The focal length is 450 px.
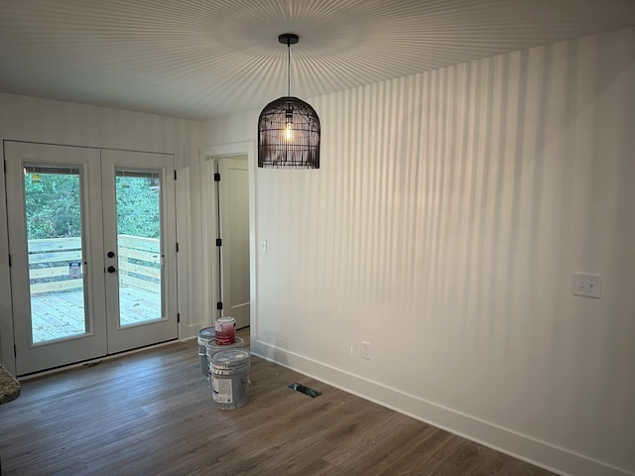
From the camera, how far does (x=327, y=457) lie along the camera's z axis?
279 cm

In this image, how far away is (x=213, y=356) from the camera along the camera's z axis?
347 centimetres

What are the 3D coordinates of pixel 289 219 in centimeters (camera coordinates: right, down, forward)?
(-26, -17, 419)

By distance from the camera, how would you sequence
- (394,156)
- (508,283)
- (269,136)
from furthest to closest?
(394,156), (508,283), (269,136)

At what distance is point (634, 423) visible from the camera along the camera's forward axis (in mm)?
2408

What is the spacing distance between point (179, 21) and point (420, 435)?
2.89 metres

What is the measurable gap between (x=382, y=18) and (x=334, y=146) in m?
1.63

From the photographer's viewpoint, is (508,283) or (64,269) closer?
(508,283)

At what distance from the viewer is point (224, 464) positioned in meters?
2.70

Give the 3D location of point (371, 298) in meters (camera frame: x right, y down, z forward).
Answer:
(0.43, 0.48, 3.55)

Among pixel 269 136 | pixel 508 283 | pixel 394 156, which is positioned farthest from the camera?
pixel 394 156

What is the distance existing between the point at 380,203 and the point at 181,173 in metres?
2.51

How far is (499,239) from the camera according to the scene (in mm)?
2816

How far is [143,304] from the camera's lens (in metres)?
4.77

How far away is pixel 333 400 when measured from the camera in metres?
3.58

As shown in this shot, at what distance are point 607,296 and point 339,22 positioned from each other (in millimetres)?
2016

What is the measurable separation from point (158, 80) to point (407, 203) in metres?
2.04

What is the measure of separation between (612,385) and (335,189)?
2.30 metres

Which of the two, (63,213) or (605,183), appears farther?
(63,213)

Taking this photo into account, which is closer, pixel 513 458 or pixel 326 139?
pixel 513 458

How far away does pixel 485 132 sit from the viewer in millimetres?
2842

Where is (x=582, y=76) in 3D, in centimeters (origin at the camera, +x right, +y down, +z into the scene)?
(145, -88, 246)

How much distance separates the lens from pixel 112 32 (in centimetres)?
234
